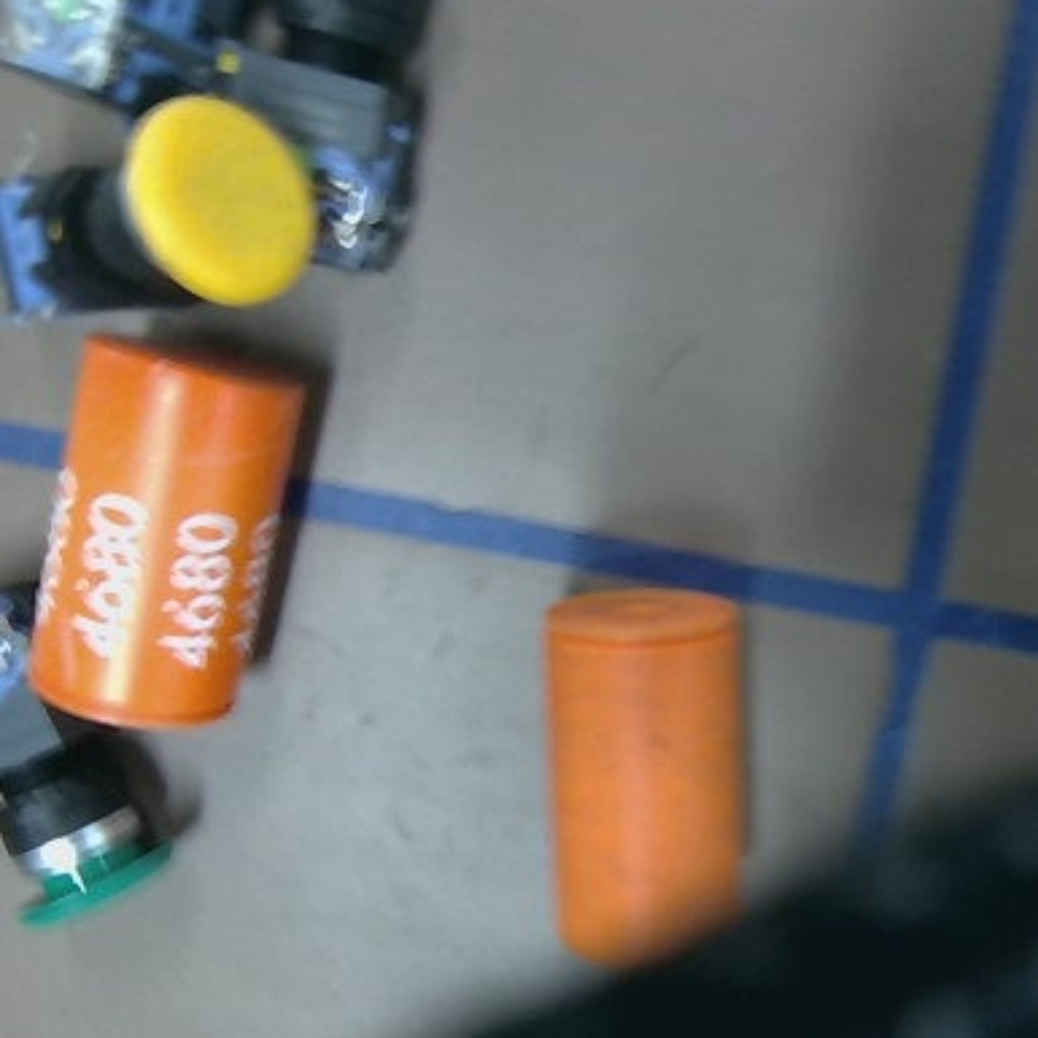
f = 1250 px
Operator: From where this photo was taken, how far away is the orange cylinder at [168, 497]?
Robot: 26.7 cm
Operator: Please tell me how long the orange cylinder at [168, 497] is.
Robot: 8.3 cm
